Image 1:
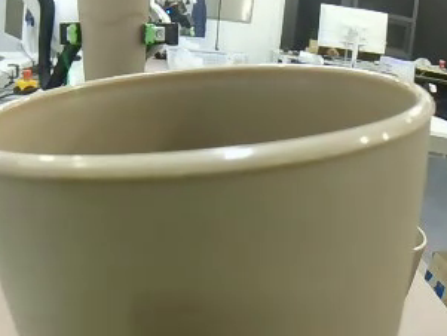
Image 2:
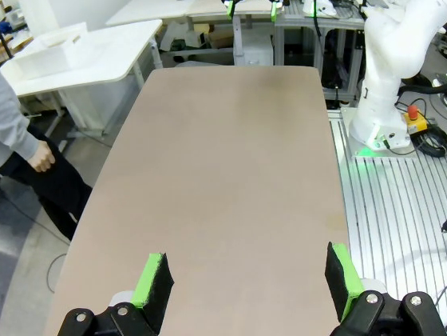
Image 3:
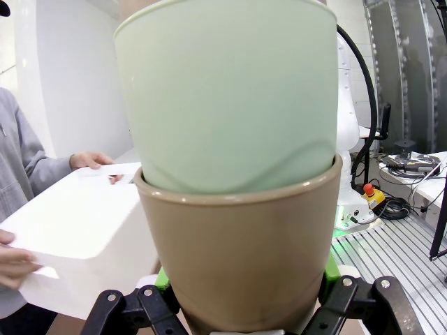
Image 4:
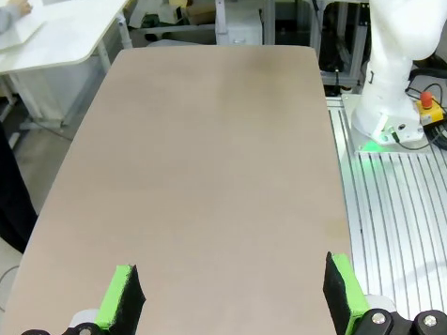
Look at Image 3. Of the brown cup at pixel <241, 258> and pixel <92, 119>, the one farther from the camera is pixel <92, 119>.
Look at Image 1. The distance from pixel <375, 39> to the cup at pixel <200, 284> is 5690 mm.
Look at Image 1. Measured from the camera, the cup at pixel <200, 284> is 61 mm away.
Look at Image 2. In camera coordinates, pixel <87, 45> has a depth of 1351 mm.
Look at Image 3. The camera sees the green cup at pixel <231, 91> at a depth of 60 mm.
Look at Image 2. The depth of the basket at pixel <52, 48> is 1091 mm.
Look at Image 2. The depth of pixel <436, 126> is 864 mm.
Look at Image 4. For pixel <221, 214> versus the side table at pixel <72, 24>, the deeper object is the side table at pixel <72, 24>.
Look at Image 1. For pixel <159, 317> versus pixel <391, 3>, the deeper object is pixel <391, 3>.
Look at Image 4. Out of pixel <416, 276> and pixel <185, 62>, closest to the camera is pixel <416, 276>.
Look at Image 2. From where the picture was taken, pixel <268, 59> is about 2083 mm away.
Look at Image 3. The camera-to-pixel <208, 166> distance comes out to 67 mm.
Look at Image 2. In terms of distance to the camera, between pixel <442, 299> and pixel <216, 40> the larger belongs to pixel <216, 40>.
